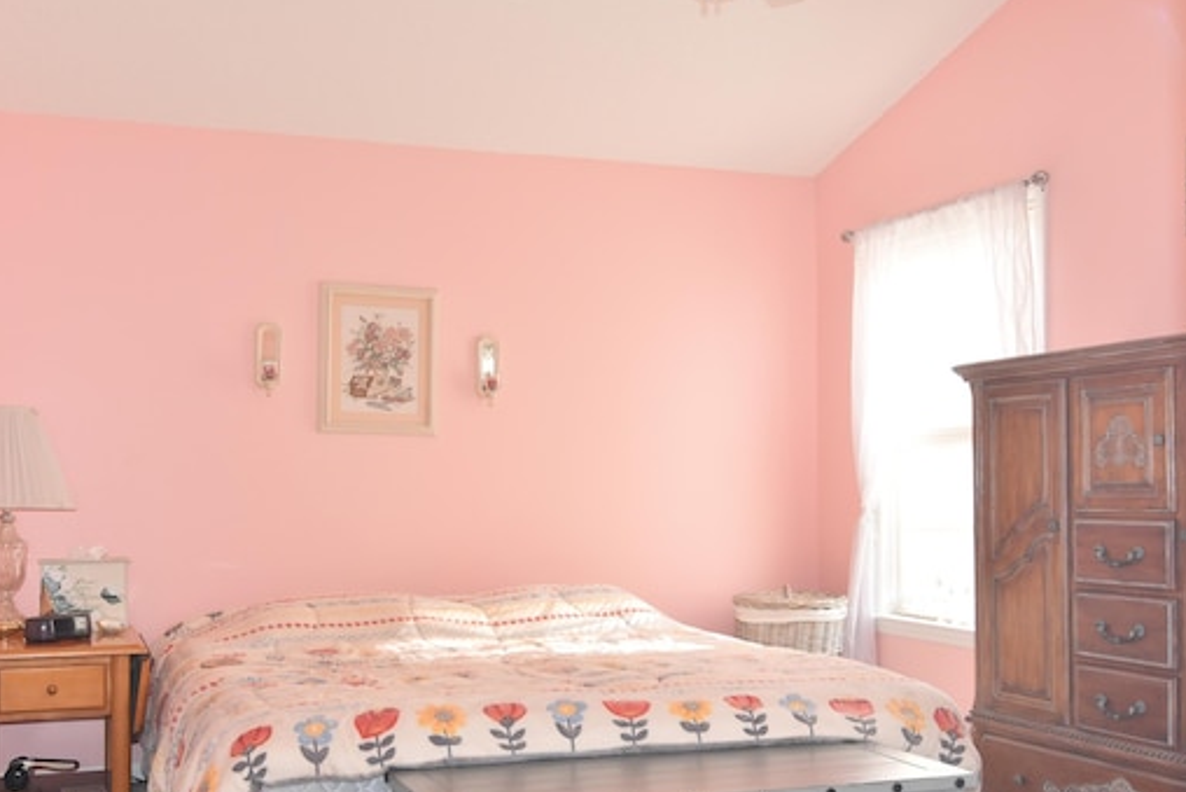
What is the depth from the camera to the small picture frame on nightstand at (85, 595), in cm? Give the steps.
Edge pixels: (39, 595), (128, 595)
Actual size parallel to the image plane ≈ 29.5 cm
Size in the image = 128 − 39 = 89 px
Focal length ≈ 1310 px
Distance from the camera = focal length × actual size ÷ size in the image = 1310 × 29.5 ÷ 89 = 434.2 cm
